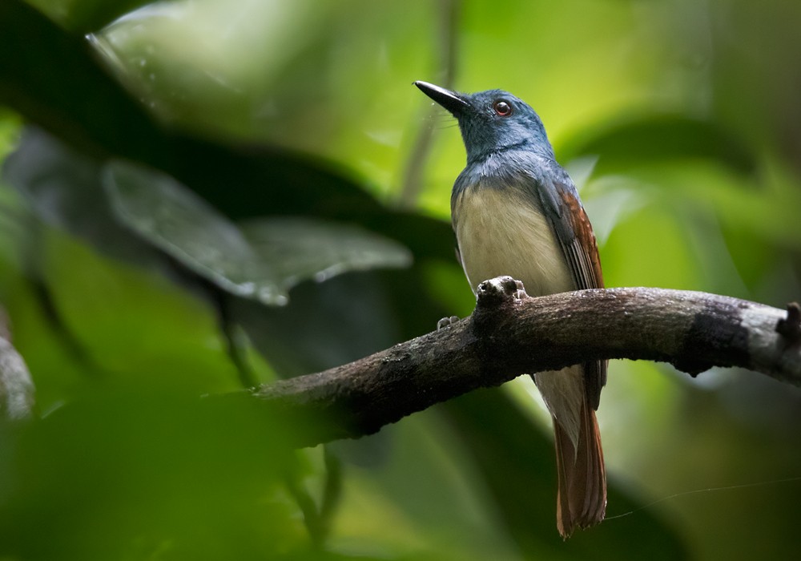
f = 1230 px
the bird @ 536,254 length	165 millimeters
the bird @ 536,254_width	49 millimeters
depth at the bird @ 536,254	452 millimeters
